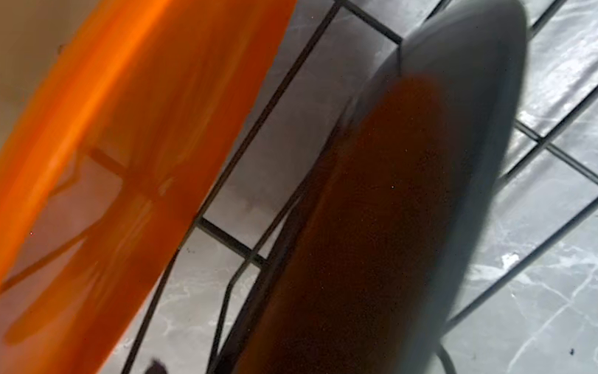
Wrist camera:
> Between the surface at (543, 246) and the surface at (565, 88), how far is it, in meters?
About 0.064 m, straight-line.
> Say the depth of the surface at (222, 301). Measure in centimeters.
Close to 25.0 cm.
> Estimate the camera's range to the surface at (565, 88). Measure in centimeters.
The depth is 19.1 cm.
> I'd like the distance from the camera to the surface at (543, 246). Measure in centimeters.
It's roughly 22.4 cm from the lens.
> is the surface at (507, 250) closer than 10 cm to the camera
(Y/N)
N
